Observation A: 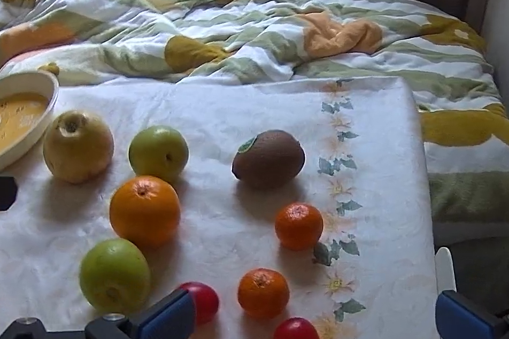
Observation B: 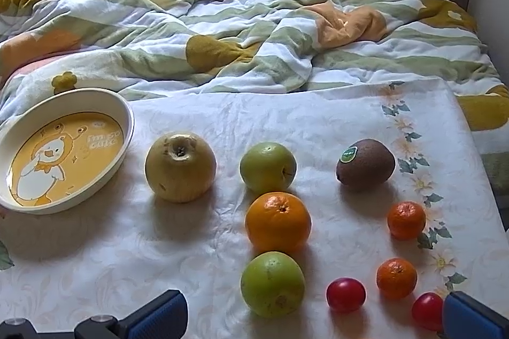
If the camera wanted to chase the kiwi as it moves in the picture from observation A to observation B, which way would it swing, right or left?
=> right
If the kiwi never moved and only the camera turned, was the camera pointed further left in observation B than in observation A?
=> yes
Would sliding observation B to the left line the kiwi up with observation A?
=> yes
